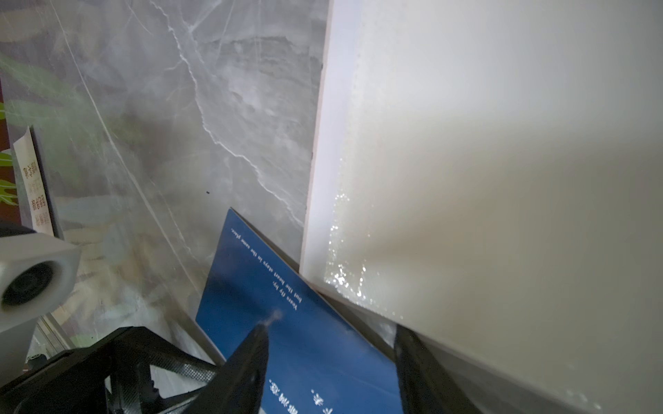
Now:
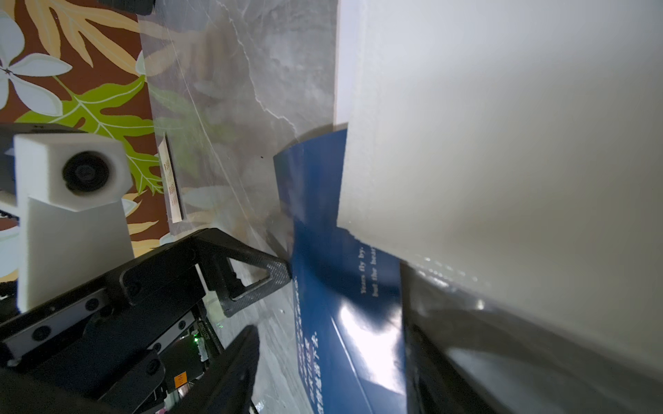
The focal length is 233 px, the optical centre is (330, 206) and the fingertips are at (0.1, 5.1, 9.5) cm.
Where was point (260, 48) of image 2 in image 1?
[215, 75]
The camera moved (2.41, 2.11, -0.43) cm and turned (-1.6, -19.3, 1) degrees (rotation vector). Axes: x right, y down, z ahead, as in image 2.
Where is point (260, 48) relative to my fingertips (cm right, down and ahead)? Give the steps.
In image 1: (215, 75)
Lens distortion: small
Without the rotation = (215, 75) rotated by (1.6, 19.3, -1) degrees = (298, 81)
Disparity in x = 298 - 260 = 38 px
Pixels from centre = 298 - 330 = -32 px
Depth = (focal length · move right - pixels from centre · move ahead) / disparity = (233 · 2.41 - (-32) · (-0.43)) / 38 = (561.53 - 13.76) / 38 = 547.77 / 38 = 14.4 cm
Right of the camera ≈ -4.3 cm
Down from the camera ≈ -9.1 cm
Offset = (right, down, depth) - fingertips = (-4.3, -9.1, 14.4) - (0.1, 5.1, 9.5) = (-4.4, -14.2, 4.9) cm
Would the fingertips close on that exact spot? no
